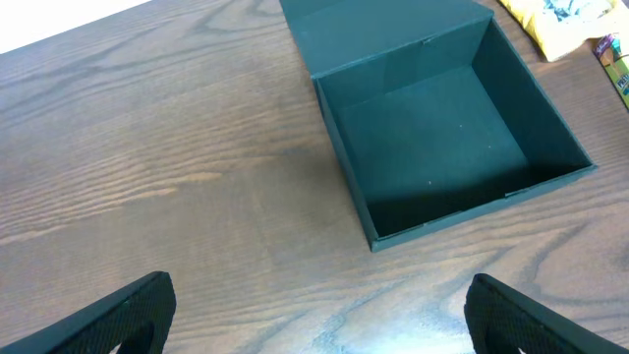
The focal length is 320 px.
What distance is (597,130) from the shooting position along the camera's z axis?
0.352 metres

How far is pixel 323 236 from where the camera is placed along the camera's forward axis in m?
0.362

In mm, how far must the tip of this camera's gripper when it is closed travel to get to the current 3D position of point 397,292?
266

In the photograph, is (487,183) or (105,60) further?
(105,60)

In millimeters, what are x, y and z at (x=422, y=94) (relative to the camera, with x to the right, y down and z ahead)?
(130, -103, 397)

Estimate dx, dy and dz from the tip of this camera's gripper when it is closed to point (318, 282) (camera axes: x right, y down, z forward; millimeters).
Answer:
(2, 81, 252)

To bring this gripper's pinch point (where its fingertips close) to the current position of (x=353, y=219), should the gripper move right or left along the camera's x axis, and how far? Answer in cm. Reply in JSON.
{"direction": "right", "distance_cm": 4.1}

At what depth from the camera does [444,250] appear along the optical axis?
1.108 feet

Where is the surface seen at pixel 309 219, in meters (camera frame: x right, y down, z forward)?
(-0.010, 0.049, 0.371)

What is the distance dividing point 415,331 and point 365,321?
0.165 ft

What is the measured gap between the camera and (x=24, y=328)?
0.382m

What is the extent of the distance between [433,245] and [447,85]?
19.9cm

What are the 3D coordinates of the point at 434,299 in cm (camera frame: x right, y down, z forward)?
(12.0, 12.4, 32.5)

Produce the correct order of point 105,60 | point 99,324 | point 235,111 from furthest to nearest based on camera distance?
1. point 105,60
2. point 235,111
3. point 99,324

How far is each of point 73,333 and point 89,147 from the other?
19.13 inches

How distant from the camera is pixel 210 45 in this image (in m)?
0.477

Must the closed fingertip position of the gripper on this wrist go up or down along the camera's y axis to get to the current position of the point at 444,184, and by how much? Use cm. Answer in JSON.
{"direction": "up", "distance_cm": 2.6}

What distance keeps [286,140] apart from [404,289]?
8.77 inches

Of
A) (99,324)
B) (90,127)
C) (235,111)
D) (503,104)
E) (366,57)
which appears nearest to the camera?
(99,324)

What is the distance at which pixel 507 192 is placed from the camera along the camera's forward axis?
346 millimetres

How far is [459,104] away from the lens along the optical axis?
0.386 meters

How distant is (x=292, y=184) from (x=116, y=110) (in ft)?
0.970

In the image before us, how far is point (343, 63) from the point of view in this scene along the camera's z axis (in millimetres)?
339

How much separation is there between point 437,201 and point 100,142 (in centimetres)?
46.0

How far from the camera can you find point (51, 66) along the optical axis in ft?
1.685

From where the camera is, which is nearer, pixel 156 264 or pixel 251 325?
pixel 251 325

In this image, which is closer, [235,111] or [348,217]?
[348,217]
